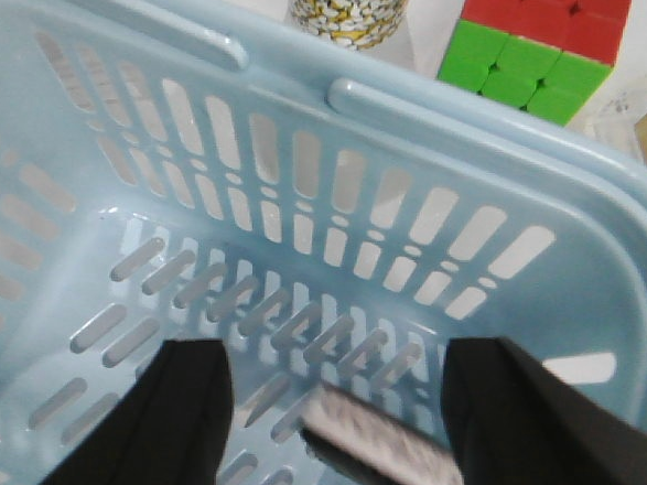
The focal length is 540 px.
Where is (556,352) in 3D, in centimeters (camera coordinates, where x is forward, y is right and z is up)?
(22.4, 9.5, -4.5)

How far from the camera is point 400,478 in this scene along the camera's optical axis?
10.99 inches

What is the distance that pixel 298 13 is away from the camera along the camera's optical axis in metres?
0.383

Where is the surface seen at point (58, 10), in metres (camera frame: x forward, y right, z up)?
(0.199, -0.097, 0.085)

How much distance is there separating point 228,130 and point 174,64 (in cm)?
3.7

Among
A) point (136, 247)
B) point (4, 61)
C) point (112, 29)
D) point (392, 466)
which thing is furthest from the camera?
point (136, 247)

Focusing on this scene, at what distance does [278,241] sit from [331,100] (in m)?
0.149

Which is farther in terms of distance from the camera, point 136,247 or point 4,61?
point 136,247

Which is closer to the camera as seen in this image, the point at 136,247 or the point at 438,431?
the point at 438,431

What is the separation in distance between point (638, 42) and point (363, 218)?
0.291m

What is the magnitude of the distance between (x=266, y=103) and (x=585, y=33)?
0.202 meters

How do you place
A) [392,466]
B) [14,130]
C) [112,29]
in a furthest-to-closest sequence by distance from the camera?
[392,466] → [14,130] → [112,29]

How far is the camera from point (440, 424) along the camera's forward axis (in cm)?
31.7

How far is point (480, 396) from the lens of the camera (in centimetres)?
9.5

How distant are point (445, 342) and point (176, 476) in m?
0.273

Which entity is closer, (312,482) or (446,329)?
(312,482)

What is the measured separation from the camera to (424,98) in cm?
17.6

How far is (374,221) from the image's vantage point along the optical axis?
249mm

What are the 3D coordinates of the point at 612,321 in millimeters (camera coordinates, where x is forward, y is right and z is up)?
(192, 101, -28)

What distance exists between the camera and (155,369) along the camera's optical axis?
0.330 feet

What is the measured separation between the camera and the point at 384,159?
0.199m

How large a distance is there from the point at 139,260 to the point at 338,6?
20.6 centimetres

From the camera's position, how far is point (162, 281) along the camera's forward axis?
13.32 inches
